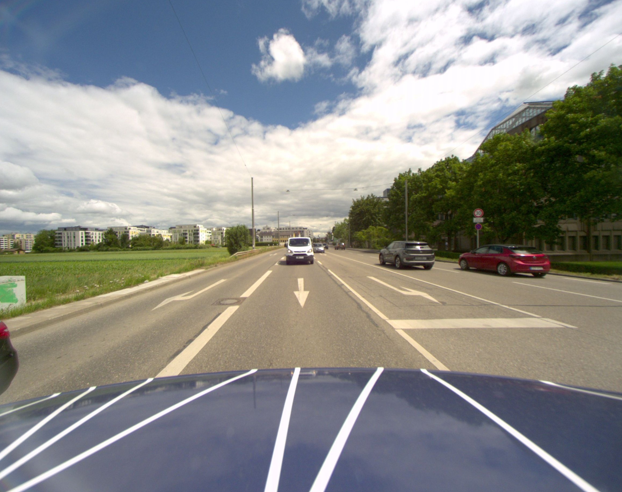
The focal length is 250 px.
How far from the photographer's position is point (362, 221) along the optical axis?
216ft

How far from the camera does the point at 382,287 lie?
8.87m

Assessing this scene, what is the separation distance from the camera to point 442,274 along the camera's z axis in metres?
12.4

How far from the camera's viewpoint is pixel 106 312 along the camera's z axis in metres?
5.91

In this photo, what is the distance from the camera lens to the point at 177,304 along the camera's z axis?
22.1 feet

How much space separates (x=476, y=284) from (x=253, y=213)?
95.0ft

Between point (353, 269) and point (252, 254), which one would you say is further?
point (252, 254)

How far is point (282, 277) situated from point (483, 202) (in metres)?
19.8

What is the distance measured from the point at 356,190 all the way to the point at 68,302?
31147 mm

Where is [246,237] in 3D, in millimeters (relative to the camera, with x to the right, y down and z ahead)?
(-7270, -916, 27079)

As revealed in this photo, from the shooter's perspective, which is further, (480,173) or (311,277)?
(480,173)

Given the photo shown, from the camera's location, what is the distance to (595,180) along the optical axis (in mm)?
15310

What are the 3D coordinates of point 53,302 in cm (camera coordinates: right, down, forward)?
(-638, 140, 573)

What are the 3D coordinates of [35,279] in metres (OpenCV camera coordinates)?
(-23.08, 2.77, 19.29)

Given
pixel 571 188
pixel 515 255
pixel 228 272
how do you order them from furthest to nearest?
pixel 571 188 > pixel 228 272 > pixel 515 255

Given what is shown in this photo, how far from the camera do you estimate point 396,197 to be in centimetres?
3661

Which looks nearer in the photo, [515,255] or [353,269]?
[515,255]

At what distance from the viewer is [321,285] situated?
9355mm

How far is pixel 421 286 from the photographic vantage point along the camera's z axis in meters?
9.01

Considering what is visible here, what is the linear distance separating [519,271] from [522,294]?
3240 millimetres

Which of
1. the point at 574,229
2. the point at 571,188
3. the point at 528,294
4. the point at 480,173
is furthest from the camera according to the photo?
the point at 574,229

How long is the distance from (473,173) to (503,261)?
17248 mm

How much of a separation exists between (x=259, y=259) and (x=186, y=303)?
17.3 meters
